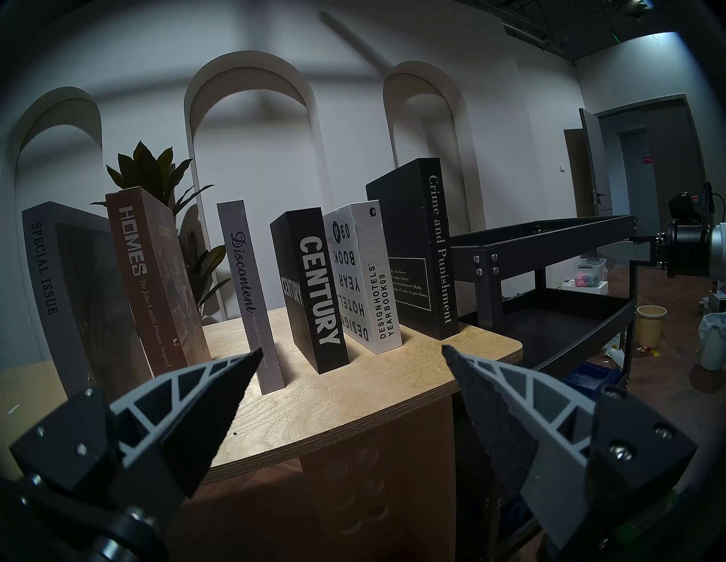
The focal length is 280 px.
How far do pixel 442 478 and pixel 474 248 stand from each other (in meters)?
0.402

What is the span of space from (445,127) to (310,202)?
4.552 ft

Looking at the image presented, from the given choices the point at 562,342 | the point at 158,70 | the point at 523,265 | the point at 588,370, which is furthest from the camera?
the point at 158,70

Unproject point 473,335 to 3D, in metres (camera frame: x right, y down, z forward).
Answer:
(0.180, 0.086, 0.409)

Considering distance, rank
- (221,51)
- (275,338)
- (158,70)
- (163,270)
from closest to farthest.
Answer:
(163,270) → (275,338) → (158,70) → (221,51)

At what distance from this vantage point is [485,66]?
2158mm

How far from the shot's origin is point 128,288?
10.59 inches

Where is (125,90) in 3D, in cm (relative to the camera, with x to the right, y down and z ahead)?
(-131.8, -108.2, 124.4)

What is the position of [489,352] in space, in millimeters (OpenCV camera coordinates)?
(179, 97, 353)

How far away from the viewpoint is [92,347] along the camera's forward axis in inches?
9.82

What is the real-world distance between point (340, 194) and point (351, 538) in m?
1.688

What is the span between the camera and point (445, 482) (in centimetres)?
43.9

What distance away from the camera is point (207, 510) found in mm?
915

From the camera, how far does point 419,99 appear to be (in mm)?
2148

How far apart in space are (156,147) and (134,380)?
61.38 inches

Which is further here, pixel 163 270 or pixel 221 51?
pixel 221 51

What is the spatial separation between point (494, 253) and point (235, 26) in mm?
2097

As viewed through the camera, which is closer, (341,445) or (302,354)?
(302,354)

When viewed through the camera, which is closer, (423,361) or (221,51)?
(423,361)

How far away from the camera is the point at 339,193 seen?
69.46 inches

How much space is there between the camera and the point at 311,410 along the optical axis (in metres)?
0.291

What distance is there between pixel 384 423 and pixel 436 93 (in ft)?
8.831

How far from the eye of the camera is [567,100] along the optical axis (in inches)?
116.72
